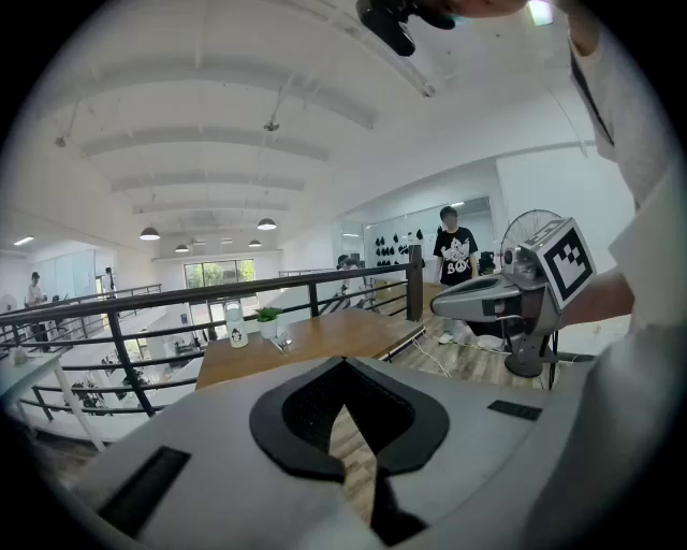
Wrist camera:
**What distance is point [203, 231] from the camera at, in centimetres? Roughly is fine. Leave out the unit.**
496

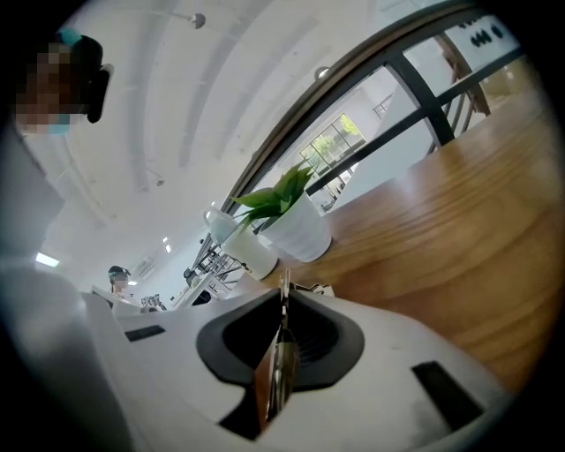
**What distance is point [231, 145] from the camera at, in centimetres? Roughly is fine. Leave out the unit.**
445

